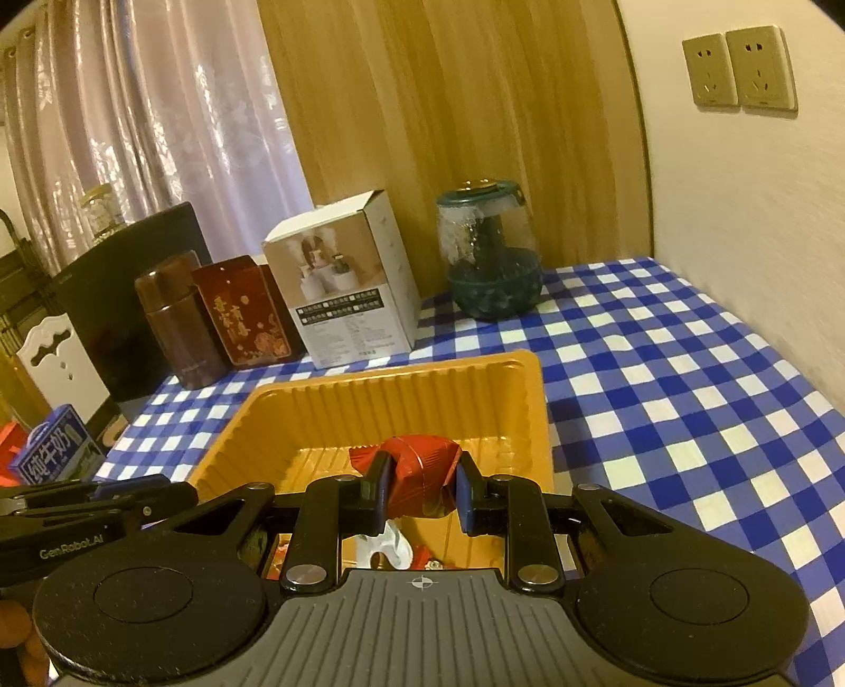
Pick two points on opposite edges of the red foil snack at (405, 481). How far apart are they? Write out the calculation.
Actual span ≈ 2.9 cm
Edge pixels: (405, 435), (406, 516)
Apparent span = √((406 − 405)² + (516 − 435)²) = 81 px
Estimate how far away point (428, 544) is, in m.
0.252
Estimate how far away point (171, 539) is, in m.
0.058
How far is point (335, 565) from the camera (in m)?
0.060
